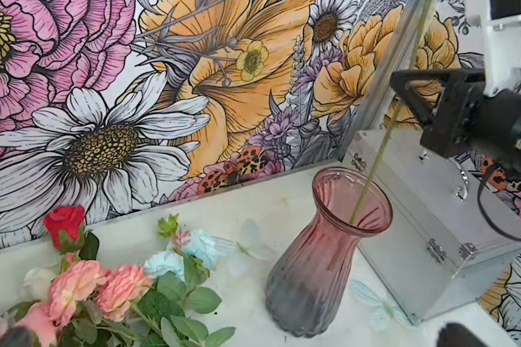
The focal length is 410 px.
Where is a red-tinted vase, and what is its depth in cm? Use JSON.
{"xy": [311, 271], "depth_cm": 51.9}
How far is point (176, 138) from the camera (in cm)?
65.3
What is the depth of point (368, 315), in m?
0.628
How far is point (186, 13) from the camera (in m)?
0.535
